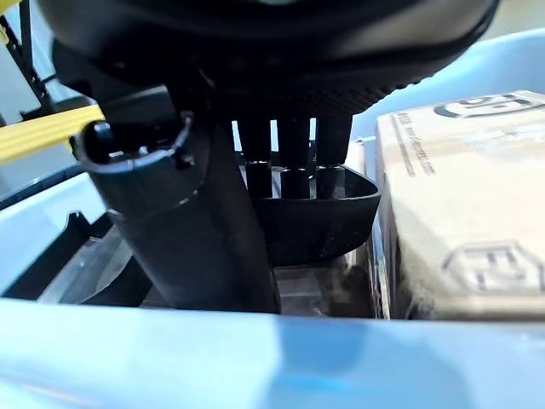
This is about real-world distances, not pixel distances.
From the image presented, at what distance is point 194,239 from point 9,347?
53mm

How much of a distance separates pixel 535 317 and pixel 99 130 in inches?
4.92

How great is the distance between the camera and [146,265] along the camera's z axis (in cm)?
6.8

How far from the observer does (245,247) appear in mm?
74

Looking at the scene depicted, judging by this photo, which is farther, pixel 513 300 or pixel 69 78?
pixel 513 300

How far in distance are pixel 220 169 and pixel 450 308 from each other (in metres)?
0.080

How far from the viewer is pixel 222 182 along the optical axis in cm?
6.3

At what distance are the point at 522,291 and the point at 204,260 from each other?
94mm

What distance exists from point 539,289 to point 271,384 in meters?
0.085

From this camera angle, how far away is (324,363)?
5.0 centimetres

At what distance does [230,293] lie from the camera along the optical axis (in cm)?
7.8

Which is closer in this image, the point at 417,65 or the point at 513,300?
the point at 417,65

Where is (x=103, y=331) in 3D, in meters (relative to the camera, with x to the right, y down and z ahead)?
(-0.041, 0.029, 0.062)

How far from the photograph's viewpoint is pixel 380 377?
4.8 centimetres

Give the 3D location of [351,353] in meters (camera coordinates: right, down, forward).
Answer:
(0.016, 0.028, 0.051)

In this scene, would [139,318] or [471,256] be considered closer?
[139,318]

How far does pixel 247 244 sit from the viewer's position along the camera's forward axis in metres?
0.074

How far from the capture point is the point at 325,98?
0.201 ft

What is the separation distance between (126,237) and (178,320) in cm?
2.4

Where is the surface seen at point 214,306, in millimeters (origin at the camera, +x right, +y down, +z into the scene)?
(-18, 29, 80)

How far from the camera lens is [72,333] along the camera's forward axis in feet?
0.206
